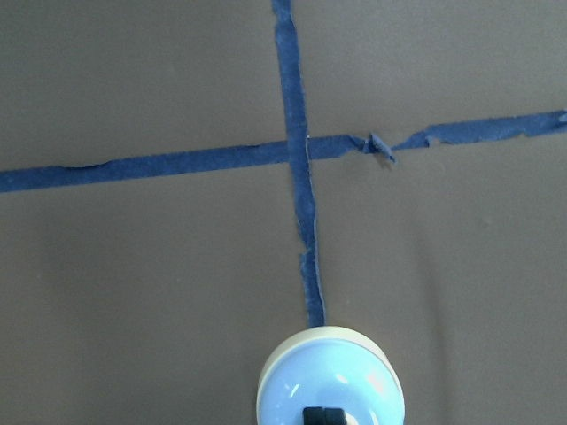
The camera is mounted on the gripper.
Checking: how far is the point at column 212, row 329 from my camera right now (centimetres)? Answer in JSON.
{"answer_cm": 19.0}
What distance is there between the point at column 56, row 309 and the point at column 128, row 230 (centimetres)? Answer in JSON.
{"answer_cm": 5.1}
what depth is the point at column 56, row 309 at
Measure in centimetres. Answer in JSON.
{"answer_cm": 19.2}
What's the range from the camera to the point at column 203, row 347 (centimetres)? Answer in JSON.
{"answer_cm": 19.0}
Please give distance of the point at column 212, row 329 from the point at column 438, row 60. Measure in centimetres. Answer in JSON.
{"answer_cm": 16.1}
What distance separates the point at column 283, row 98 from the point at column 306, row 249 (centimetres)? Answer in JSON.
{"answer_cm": 7.0}
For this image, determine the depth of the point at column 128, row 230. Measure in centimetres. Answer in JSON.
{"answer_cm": 19.0}
